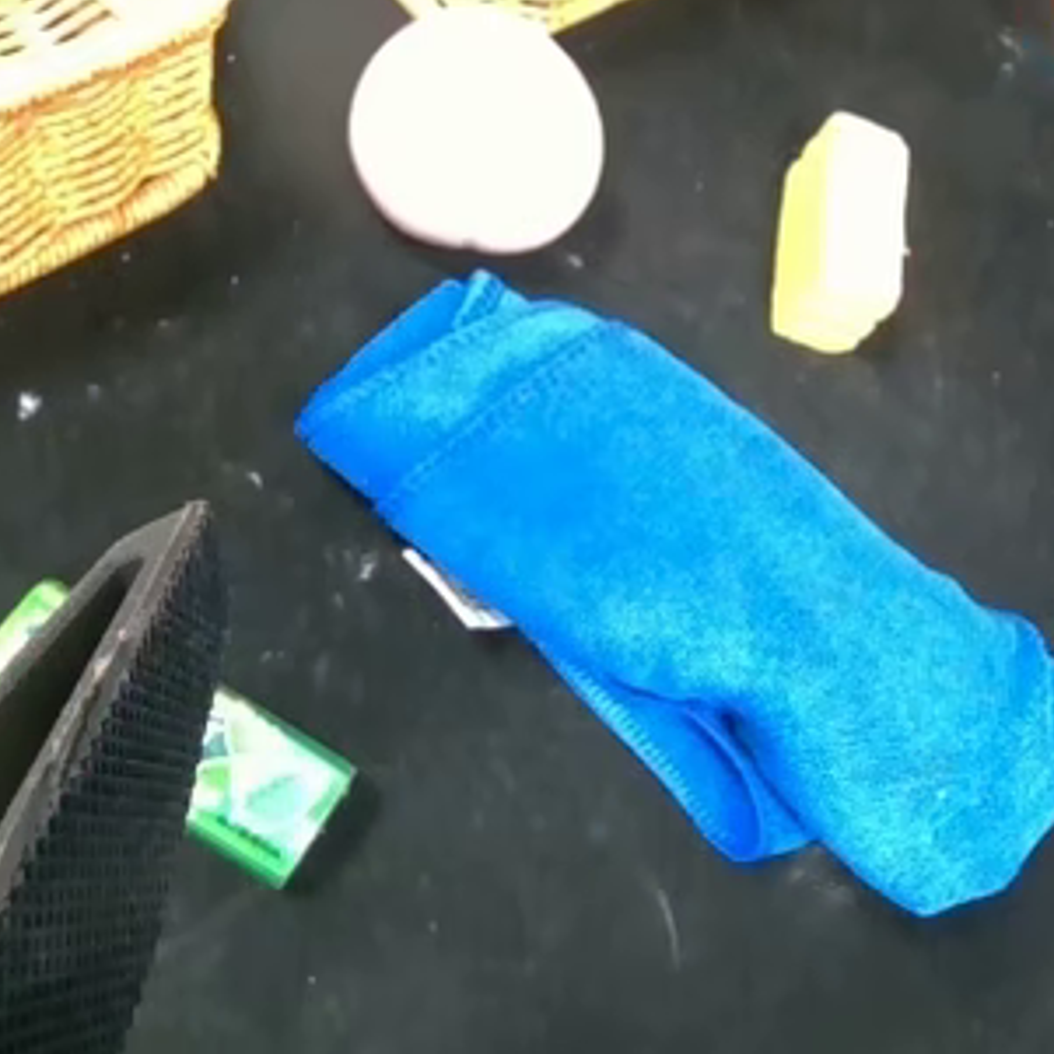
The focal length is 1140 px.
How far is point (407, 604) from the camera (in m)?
0.288
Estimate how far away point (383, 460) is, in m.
0.271
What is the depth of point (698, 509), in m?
0.267
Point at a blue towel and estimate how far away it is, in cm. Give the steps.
Location: (849, 712)
Opposite edges: (362, 350), (1027, 853)
Apparent span = √((1027 - 362)² + (853 - 350)²) = 834 px
Physical span ≈ 19.8 cm
Depth = focal length · physical span / apparent span = 1140 · 19.8 / 834 = 27.1 cm
